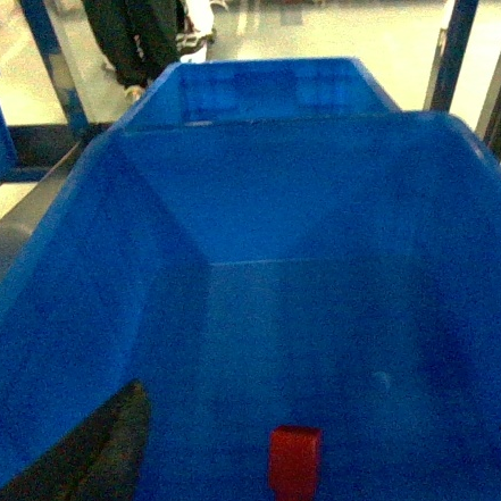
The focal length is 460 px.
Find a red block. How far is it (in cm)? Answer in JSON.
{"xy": [295, 470], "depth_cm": 28.0}
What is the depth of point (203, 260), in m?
0.521
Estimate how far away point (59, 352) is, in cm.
28.9
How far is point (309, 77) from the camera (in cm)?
80.5
